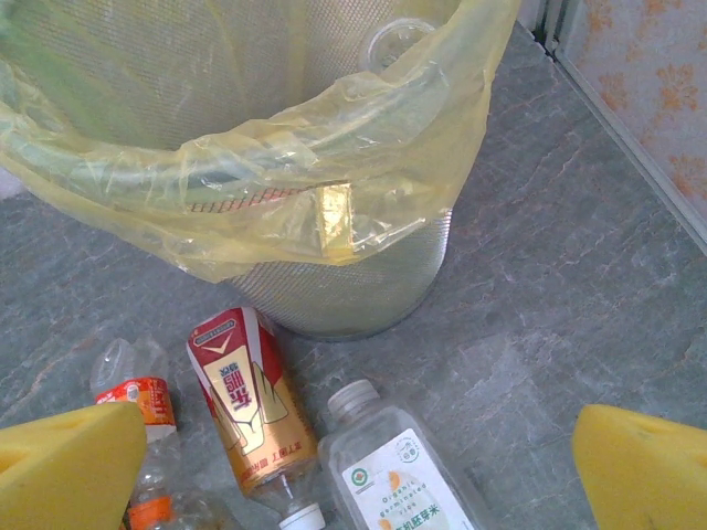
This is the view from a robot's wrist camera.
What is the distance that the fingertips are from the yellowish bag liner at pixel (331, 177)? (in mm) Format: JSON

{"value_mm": 88}

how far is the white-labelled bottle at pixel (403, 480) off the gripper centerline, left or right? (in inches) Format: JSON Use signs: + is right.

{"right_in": 1.2}

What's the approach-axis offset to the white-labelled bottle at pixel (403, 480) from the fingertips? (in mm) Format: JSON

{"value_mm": 132}

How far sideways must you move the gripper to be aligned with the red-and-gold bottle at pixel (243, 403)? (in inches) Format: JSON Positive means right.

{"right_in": -3.4}

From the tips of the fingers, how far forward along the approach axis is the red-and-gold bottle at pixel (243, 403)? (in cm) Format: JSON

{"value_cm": 17.8}

